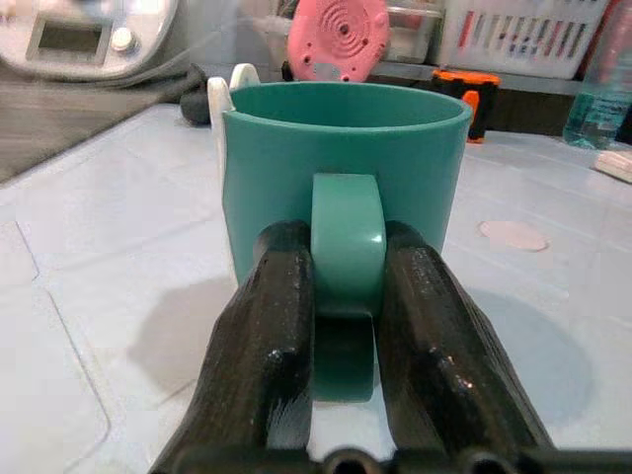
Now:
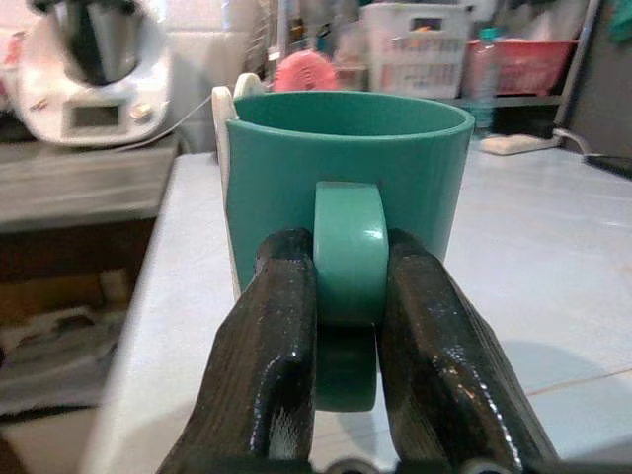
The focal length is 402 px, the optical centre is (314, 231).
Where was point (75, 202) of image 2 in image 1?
out of view
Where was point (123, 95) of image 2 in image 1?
[109, 14]
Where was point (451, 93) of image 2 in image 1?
[568, 70]
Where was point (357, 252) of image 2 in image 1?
moved
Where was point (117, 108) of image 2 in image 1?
[99, 30]
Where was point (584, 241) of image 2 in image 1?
out of view
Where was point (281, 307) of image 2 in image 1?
on the gripper
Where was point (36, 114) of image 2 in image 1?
[2, 25]
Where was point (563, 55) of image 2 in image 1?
out of view
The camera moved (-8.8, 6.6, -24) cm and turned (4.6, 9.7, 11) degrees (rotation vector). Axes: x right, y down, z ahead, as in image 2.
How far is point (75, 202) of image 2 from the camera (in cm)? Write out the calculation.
Same point in image 1: out of view, so can't triangulate
Depth by eye ≈ 50.9 cm
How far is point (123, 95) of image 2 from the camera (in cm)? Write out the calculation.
Same point in image 1: (109, 14)
Lens distortion: small
Corrected for the turn = (109, 14) rotated by (-4.6, -9.7, -11) degrees = (-15, 84)
Shift in x = -15 − 123 = -138 px
Pixels from centre = -15 − 314 = -329 px
Depth = (focal length × move right − pixels from centre × move ahead) / shift = (402 × (-8.8) − (-329) × (-24)) / (-138) = (-3537.6 − 7896) / (-138) = -11433.6 / (-138) = 82.9 cm
